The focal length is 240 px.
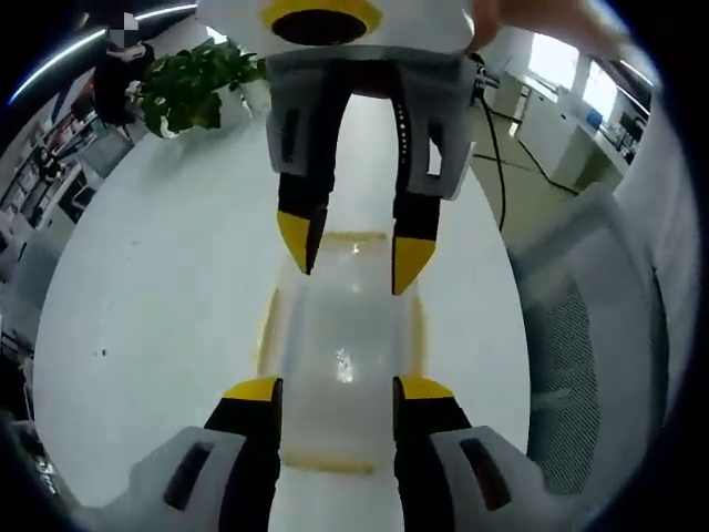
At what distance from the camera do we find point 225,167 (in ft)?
1.26

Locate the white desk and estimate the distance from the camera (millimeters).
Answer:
(155,333), 225 millimeters

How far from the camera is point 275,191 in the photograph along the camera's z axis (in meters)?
0.34

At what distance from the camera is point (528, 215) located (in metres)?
1.35

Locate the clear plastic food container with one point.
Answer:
(343, 360)

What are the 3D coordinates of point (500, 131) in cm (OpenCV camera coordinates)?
(176.9, -161.2, 198.5)

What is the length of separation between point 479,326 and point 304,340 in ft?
0.61

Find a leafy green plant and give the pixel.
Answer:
(193,83)

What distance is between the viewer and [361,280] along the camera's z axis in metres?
0.26

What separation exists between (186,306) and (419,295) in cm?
28.2

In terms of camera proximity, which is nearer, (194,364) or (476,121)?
(194,364)

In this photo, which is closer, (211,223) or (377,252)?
(377,252)

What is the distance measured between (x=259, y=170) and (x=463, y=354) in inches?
16.15

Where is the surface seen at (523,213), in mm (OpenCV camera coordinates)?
(1290, -410, 1359)

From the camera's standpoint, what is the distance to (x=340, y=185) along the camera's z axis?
334 mm

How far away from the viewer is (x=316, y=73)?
0.08 metres

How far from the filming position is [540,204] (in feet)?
4.65

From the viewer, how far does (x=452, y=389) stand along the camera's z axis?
0.629ft

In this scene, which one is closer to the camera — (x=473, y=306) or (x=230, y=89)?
(x=473, y=306)

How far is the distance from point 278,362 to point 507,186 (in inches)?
78.59

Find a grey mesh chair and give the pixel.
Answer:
[587, 333]
